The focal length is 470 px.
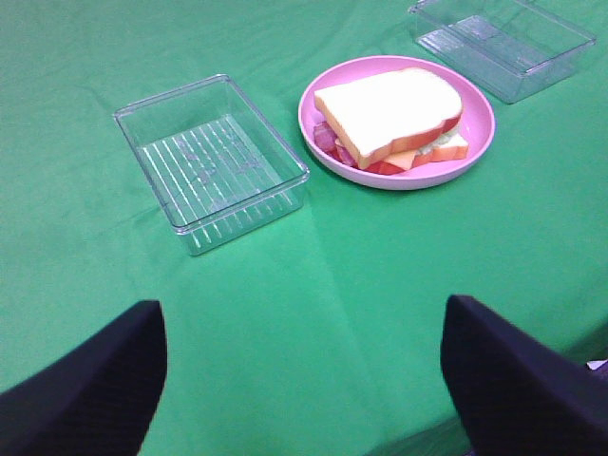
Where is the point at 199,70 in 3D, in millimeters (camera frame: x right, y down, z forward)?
(-138, -183, 630)

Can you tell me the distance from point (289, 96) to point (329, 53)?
11.0 cm

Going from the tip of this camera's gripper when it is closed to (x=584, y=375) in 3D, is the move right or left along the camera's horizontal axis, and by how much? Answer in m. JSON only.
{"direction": "right", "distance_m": 0.049}

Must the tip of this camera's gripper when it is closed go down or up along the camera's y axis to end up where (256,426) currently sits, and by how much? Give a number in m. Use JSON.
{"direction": "down", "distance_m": 0.124}

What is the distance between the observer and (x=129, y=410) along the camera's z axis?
3.85 inches

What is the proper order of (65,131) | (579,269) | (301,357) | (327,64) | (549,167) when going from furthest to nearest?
(327,64) > (65,131) > (549,167) > (579,269) > (301,357)

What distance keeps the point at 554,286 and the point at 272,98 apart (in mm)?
373

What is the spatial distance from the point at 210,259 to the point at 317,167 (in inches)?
6.10

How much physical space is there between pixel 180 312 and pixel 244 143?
8.36 inches

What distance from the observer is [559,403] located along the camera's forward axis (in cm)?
7.2

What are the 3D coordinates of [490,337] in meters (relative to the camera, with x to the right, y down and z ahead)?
(0.038, 0.026, 0.095)

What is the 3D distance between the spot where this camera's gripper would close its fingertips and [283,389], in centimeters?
25.5

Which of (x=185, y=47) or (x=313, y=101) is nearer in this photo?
(x=313, y=101)

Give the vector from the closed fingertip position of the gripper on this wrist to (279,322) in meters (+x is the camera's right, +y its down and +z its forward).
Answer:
(-0.019, 0.064, 0.267)

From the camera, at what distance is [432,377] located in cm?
35.6

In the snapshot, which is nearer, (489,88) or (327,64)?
(489,88)

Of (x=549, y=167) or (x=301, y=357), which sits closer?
(x=301, y=357)

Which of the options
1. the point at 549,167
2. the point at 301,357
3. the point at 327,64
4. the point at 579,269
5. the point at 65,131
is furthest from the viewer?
the point at 327,64

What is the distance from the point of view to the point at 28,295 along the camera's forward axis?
41.1 centimetres

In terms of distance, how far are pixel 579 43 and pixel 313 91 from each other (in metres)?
0.347

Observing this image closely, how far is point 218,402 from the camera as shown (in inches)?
13.71

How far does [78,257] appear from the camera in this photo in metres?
0.436

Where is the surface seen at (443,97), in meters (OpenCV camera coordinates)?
(0.151, -0.118, 0.507)

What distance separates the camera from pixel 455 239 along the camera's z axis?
0.439m

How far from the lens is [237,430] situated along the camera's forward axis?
13.20 inches

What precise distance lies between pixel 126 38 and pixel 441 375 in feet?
2.018

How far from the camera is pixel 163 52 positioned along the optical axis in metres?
0.660
